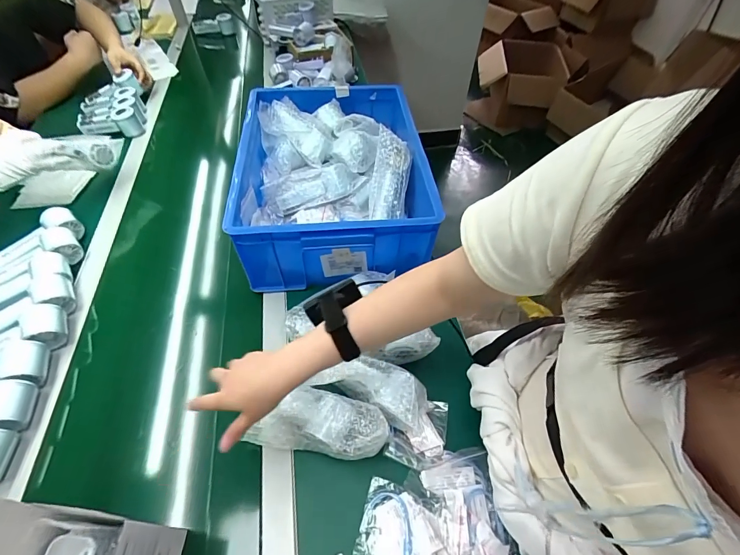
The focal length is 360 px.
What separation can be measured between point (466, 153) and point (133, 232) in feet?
6.019

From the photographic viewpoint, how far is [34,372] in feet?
1.753

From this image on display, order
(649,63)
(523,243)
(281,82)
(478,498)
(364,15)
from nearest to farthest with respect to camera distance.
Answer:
(523,243), (478,498), (281,82), (364,15), (649,63)

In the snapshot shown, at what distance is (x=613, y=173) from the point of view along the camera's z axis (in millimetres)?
201

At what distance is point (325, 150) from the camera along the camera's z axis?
76.2 cm

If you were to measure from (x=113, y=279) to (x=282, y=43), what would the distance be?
92.3 centimetres

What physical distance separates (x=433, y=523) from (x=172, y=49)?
166.4 cm

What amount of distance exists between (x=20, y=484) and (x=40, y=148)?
593 mm

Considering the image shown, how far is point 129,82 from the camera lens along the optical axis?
1.031 meters

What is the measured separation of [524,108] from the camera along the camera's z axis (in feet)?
6.953

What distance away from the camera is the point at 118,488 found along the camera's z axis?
97.2cm

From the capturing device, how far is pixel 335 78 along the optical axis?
1124 millimetres

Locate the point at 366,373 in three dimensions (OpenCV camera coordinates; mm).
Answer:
(-5, 139, 526)

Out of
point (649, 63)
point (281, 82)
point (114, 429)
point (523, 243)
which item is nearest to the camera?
point (523, 243)

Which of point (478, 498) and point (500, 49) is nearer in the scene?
point (478, 498)

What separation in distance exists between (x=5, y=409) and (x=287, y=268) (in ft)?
1.393

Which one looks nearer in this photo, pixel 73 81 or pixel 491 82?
pixel 73 81

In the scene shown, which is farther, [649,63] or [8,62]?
[649,63]

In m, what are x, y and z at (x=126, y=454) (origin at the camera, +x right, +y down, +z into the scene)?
(-0.662, 0.481, 0.991)

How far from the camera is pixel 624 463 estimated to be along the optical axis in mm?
218

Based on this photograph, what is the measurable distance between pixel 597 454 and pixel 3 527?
436 mm

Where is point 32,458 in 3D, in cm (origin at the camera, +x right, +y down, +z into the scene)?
(-46.5, 24.9, 50.2)

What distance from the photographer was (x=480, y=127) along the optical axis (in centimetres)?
227.2
